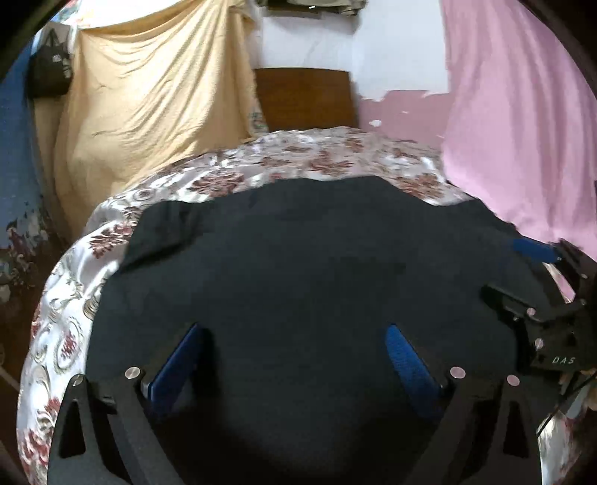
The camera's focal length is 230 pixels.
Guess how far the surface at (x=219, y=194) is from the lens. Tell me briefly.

I'd say 521 mm.

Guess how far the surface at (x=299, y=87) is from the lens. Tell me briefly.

About 1229 mm from the camera.

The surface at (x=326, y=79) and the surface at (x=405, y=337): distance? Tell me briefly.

That's roughly 1746 mm.

